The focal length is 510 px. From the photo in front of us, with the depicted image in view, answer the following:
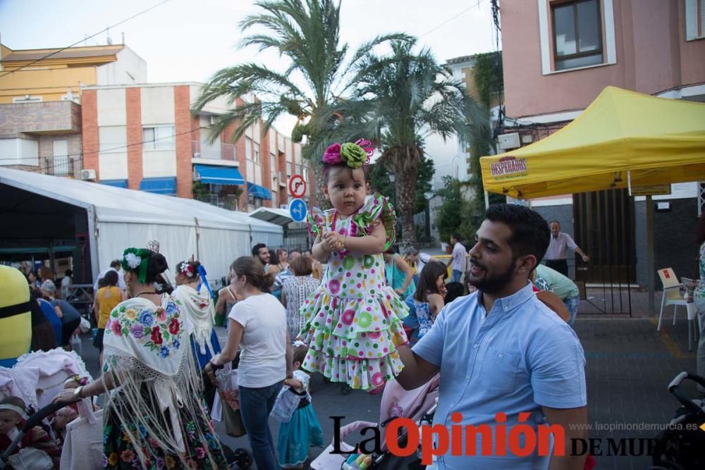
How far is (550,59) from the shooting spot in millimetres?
13664

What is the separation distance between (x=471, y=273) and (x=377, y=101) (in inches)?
537

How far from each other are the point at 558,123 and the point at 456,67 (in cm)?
1424

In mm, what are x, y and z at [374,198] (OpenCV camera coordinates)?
(102, -174, 2434)

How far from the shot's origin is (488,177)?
7.50 metres

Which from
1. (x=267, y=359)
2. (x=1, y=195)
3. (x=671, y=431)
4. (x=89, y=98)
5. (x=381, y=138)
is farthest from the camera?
(x=89, y=98)

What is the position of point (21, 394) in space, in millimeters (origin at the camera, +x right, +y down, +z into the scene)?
(-2293, 1104, 3557)

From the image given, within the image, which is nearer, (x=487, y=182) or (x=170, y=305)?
(x=170, y=305)

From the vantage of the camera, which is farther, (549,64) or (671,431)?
(549,64)

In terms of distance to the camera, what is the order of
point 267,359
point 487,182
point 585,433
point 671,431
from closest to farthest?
1. point 585,433
2. point 671,431
3. point 267,359
4. point 487,182

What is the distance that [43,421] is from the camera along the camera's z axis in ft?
12.0

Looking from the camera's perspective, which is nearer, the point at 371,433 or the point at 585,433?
the point at 585,433

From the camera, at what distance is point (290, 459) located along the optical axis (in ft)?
14.5

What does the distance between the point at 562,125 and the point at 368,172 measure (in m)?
12.8

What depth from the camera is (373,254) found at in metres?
2.40

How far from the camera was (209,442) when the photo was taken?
3416 mm

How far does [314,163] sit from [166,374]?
11.8 metres

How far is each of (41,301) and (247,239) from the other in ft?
50.4

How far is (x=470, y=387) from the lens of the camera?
73.6 inches

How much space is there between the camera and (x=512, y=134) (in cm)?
1398

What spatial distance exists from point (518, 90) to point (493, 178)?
26.1ft

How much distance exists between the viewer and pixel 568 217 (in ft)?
45.7

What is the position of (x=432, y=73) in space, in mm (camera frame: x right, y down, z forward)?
(2258, -4555, 14484)
